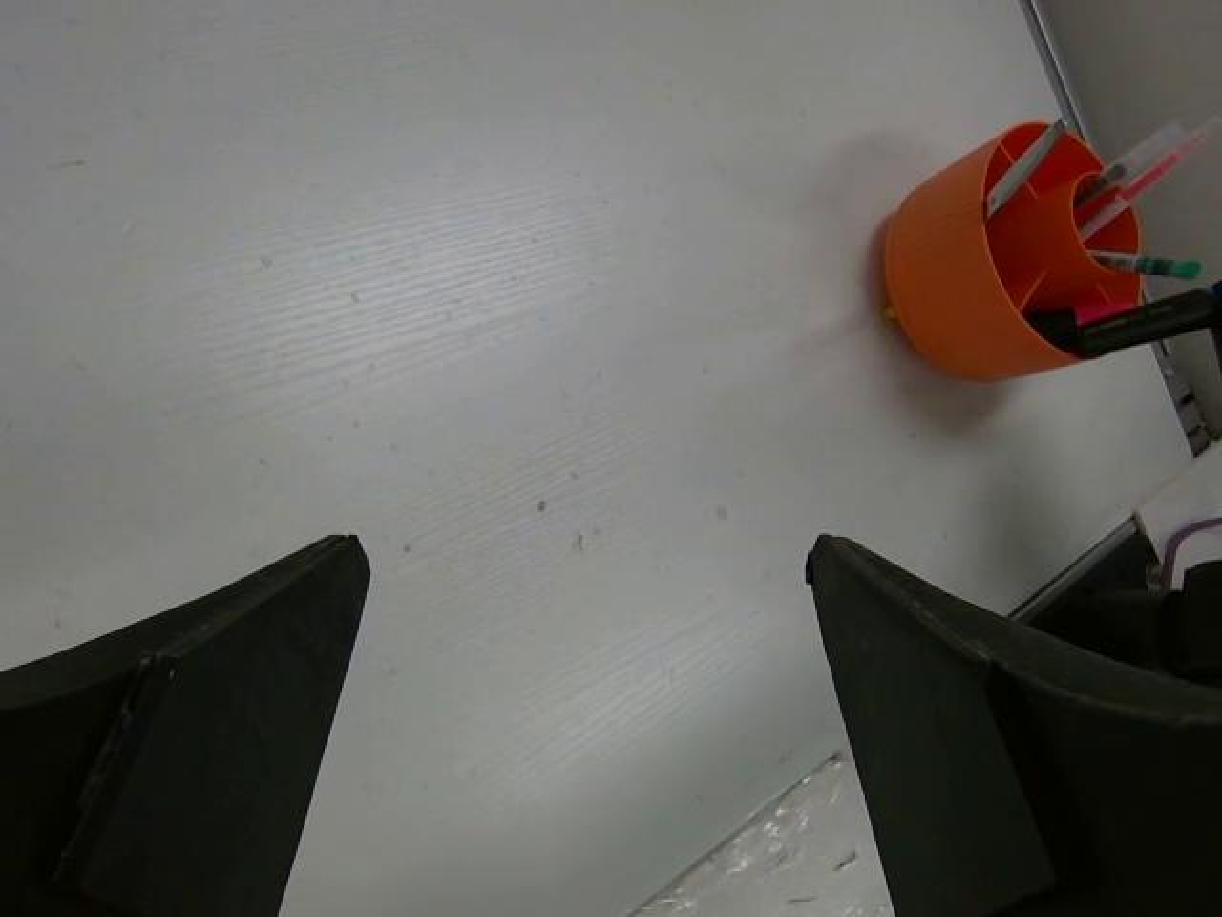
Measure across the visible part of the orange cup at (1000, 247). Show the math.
Actual size ≈ 13.4 cm
Edge pixels: (970, 154), (1041, 369)
Size in pixels = sqrt((1041 - 970)^2 + (369 - 154)^2) = 226 px
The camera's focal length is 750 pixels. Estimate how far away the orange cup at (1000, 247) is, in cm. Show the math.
Depth = focal length * actual size / size in pixels = 750 * 13.4 / 226 = 44.5 cm
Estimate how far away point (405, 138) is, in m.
0.376
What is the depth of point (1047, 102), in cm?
61.7
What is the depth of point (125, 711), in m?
0.078
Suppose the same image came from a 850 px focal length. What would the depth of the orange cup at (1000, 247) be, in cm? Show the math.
Depth = focal length * actual size / size in pixels = 850 * 13.4 / 226 = 50.4 cm
